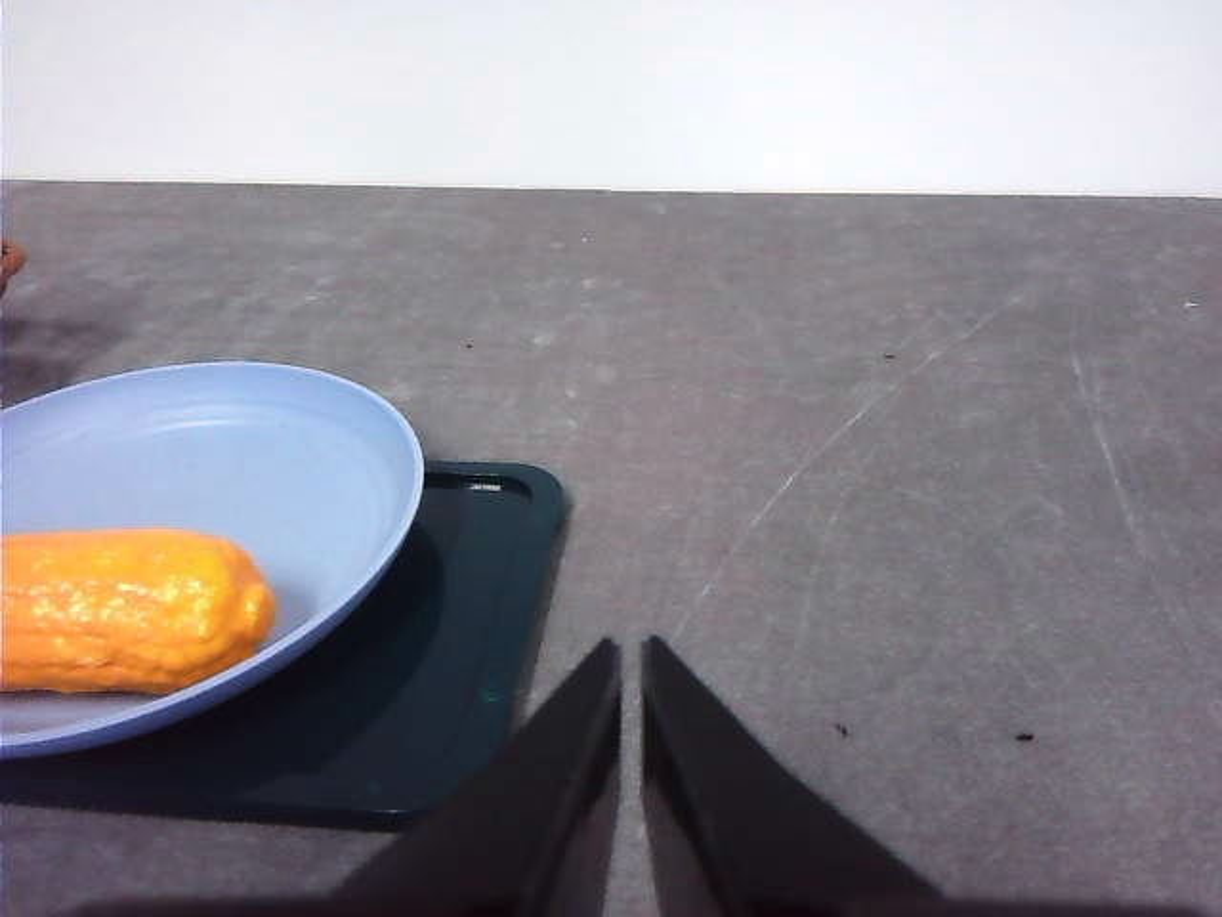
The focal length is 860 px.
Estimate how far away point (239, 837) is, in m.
0.23
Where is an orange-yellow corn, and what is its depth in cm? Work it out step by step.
Pixel: (126, 608)
Edges: (138, 530), (138, 692)
Apparent span = 692 - 530 = 162 px
Actual span ~ 4.7 cm
Depth = focal length * actual span / apparent span = 860 * 4.7 / 162 = 25.0 cm
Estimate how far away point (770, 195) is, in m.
0.71
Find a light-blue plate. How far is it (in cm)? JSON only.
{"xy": [289, 449], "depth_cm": 36.8}
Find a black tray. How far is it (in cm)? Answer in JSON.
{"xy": [449, 652], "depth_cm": 28.1}
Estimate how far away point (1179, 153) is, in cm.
66.8
